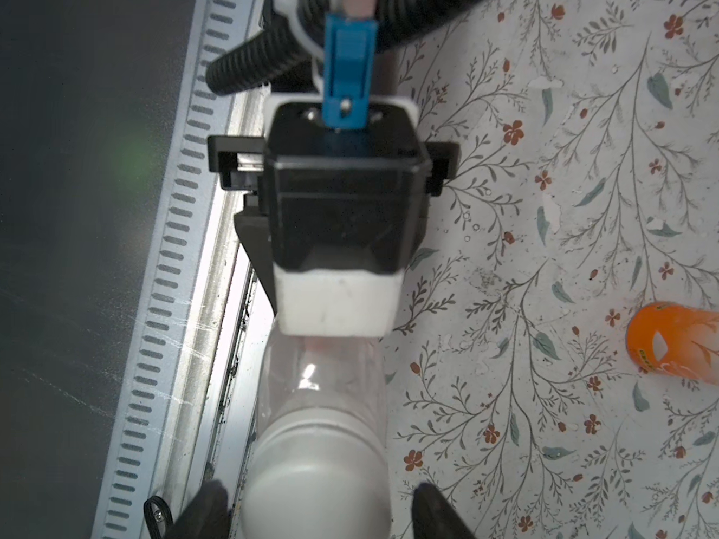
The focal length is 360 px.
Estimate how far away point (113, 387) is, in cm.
30.3
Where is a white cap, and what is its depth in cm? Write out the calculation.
Pixel: (314, 502)
Edge pixels: (243, 495), (389, 495)
Span in the image = 389 − 243 = 146 px
Real span ≈ 3.6 cm
Depth = focal length × real span ÷ span in the image = 360 × 3.6 ÷ 146 = 8.9 cm
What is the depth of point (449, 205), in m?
0.310
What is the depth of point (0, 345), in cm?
29.5
